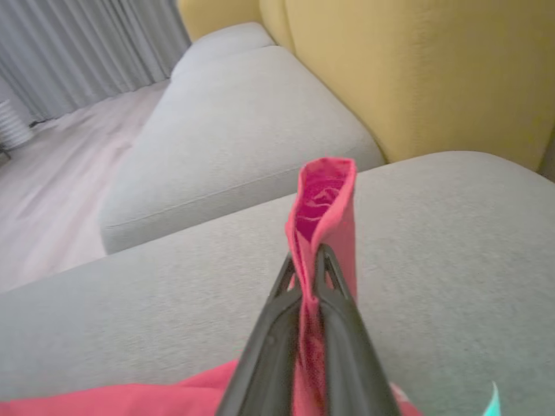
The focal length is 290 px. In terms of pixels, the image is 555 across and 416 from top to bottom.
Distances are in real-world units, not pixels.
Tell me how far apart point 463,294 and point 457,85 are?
0.34 m

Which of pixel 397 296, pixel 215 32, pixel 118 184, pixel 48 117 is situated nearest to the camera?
pixel 397 296

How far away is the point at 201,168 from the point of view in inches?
21.81

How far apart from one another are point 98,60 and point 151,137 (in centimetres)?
304.7

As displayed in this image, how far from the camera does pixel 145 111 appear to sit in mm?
2453

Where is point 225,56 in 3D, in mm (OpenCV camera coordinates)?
(-238, -707, 1414)

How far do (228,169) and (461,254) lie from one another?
40.6 centimetres

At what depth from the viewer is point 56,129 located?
283.3 centimetres

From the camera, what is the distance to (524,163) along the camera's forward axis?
507mm

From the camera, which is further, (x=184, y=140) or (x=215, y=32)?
(x=215, y=32)

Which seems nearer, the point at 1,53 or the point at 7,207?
the point at 7,207

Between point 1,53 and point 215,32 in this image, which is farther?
point 1,53

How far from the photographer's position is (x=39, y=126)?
3213 millimetres

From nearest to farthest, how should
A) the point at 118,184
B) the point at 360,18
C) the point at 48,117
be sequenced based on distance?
the point at 360,18
the point at 118,184
the point at 48,117

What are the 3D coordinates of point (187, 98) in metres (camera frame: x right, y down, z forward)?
(-0.267, -0.327, 0.911)

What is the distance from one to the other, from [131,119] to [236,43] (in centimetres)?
118.9

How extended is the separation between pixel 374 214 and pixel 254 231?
140 mm

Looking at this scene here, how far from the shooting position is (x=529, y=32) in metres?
0.37

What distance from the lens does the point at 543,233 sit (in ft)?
0.76

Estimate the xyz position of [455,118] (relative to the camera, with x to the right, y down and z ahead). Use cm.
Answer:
(28.4, -14.5, 43.8)

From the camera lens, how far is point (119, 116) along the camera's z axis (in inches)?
100.10

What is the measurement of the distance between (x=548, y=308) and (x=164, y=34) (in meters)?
3.62

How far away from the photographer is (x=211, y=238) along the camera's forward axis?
35.5 cm
